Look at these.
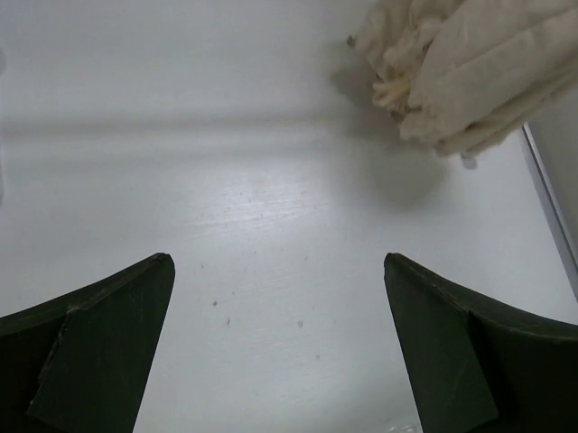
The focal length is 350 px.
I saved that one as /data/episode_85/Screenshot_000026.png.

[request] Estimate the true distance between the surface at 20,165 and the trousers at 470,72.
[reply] 49.5 cm
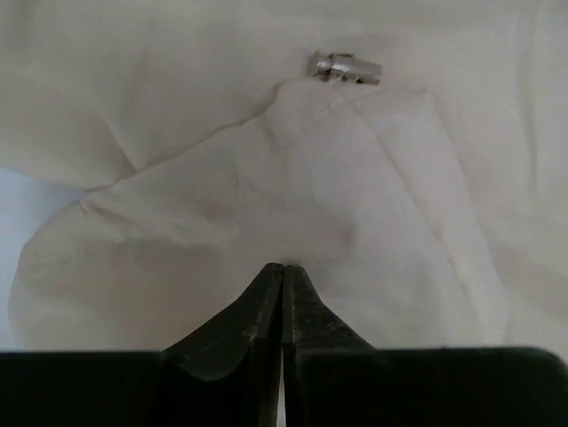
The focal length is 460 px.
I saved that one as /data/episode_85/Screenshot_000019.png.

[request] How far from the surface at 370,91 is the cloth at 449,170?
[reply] 3.8 cm
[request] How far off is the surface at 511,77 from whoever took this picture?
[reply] 15.2 cm
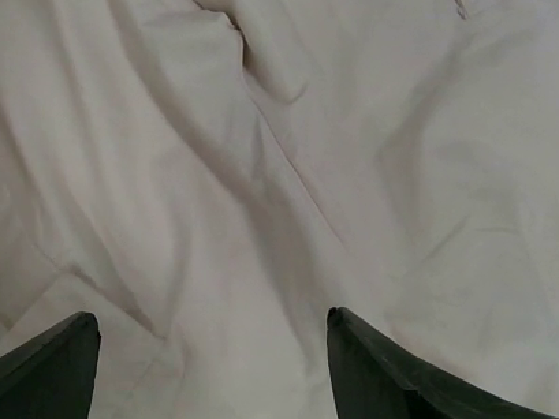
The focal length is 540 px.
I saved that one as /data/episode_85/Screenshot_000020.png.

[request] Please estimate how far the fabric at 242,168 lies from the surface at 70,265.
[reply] 10.5 cm
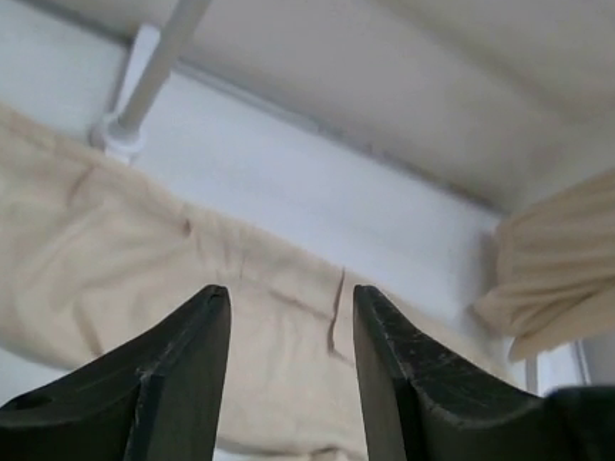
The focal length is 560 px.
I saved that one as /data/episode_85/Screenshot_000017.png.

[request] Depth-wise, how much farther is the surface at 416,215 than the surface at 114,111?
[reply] 22.1 cm
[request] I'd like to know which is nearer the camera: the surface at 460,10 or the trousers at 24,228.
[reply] the trousers at 24,228
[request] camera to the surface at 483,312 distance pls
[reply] 84.4 cm
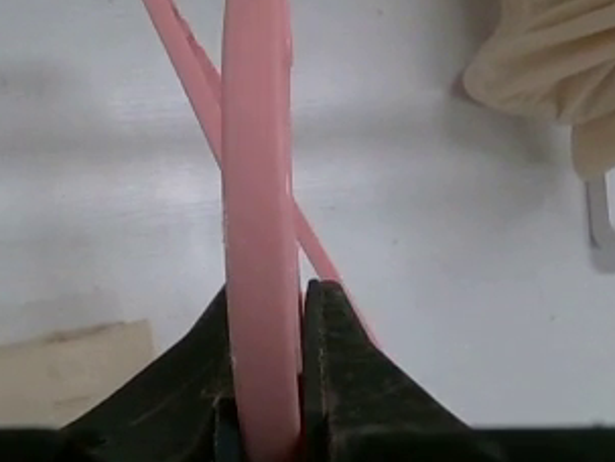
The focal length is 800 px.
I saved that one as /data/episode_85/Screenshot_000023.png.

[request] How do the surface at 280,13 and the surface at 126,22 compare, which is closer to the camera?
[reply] the surface at 280,13
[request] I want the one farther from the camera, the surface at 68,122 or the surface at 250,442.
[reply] the surface at 68,122
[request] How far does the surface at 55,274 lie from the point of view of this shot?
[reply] 42.0 cm
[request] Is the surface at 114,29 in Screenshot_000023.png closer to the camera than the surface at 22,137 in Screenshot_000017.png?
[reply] yep
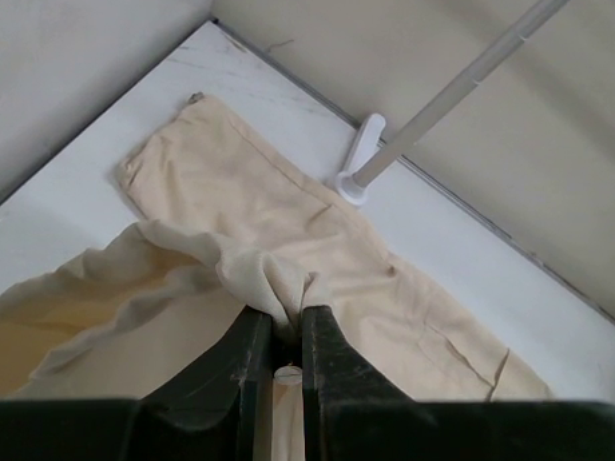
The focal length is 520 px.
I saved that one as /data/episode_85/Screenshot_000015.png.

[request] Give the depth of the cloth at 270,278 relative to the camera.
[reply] 13.2 cm
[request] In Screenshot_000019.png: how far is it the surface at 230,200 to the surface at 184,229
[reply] 2.1 cm
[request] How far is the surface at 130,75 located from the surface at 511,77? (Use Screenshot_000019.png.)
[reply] 13.5 cm
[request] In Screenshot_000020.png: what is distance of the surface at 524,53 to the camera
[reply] 30.1 cm
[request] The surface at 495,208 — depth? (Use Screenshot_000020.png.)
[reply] 29.5 cm
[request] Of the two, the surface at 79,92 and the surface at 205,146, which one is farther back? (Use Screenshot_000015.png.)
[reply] the surface at 205,146
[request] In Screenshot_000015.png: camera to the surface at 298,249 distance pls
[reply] 63.8 cm
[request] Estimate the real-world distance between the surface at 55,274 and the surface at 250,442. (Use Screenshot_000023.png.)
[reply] 35.3 cm
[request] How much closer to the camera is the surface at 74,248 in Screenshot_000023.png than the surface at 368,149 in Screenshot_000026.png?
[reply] 11.3 cm
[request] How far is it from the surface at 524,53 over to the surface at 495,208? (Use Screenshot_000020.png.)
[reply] 8.2 cm
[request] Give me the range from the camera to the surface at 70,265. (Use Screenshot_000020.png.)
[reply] 27.6 cm
